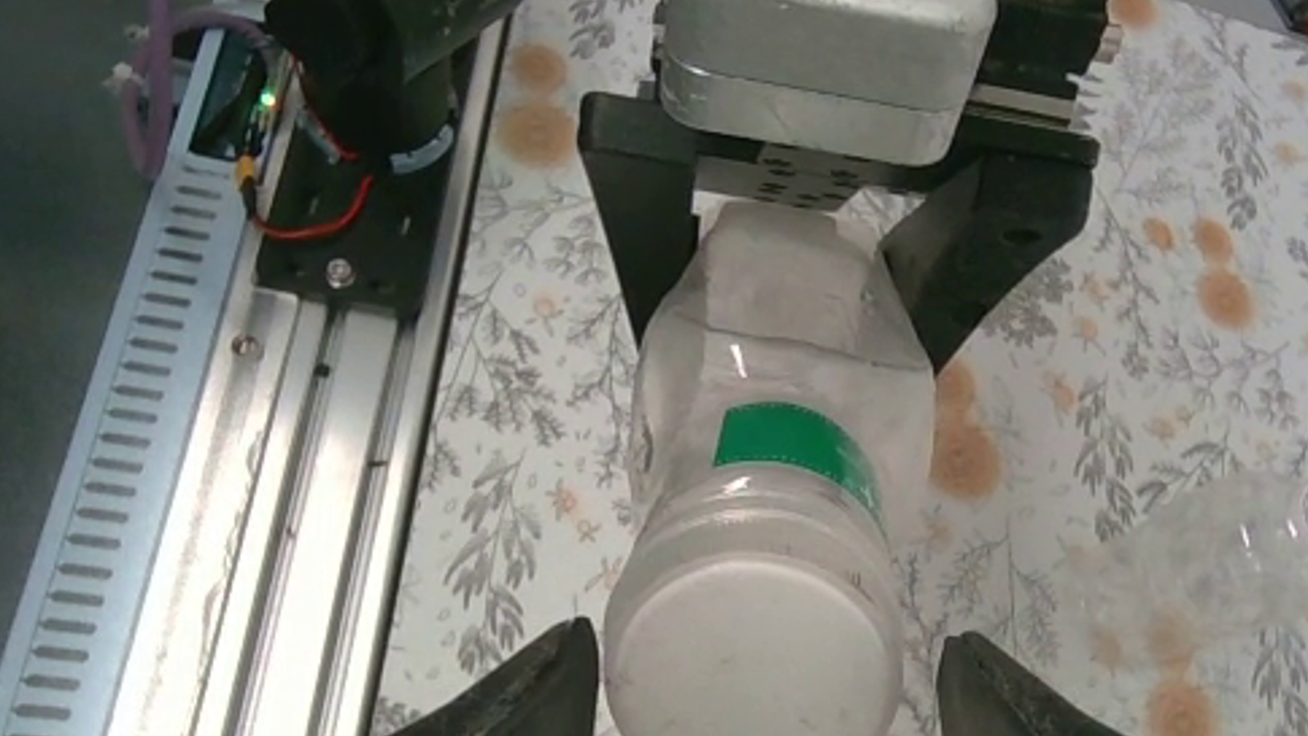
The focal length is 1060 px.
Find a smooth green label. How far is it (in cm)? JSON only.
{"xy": [761, 432], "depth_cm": 16.7}
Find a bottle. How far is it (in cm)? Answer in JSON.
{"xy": [786, 373], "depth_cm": 19.1}
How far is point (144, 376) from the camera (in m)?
0.438
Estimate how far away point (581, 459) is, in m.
0.482
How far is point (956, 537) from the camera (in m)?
0.526
